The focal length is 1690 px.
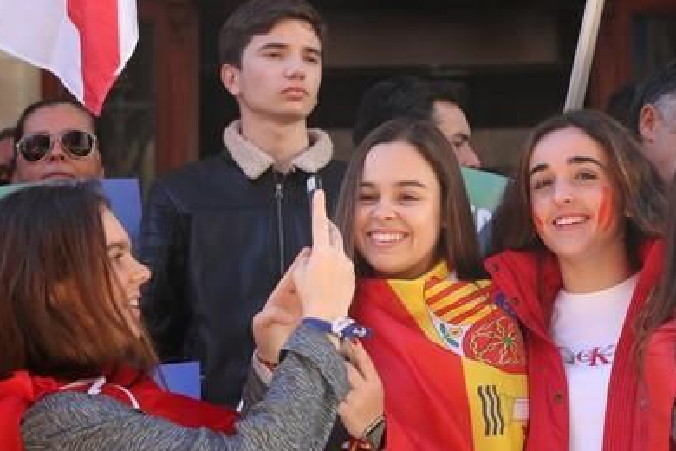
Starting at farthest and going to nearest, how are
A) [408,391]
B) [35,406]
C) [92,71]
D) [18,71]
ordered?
[18,71]
[92,71]
[408,391]
[35,406]

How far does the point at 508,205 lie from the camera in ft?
13.1

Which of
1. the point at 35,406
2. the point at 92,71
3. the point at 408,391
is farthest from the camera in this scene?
the point at 92,71

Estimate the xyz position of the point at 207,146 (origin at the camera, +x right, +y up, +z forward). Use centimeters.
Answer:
(-59, 36, 774)

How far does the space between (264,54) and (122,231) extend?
1619 mm

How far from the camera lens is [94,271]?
313 cm

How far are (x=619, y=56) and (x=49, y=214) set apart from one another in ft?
15.0

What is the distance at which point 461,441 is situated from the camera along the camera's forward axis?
3527 millimetres

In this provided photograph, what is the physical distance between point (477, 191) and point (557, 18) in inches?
172

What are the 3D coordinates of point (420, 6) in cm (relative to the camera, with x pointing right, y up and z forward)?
(42, 112, 863)

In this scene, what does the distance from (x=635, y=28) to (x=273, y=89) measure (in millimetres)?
3081

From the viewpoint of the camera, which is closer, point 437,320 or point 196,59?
point 437,320

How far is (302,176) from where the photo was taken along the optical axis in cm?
481

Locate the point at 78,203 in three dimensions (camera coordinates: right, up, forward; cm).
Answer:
(-49, 4, 322)

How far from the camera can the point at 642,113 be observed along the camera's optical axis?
16.9 feet

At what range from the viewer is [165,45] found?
7.41m

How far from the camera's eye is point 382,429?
3560mm

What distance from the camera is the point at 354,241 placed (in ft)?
12.6

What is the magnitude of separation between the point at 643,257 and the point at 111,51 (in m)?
1.46

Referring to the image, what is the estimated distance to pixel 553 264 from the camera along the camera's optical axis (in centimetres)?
388

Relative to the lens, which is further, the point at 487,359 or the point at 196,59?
the point at 196,59

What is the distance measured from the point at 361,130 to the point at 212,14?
2.44 m

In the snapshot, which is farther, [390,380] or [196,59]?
[196,59]
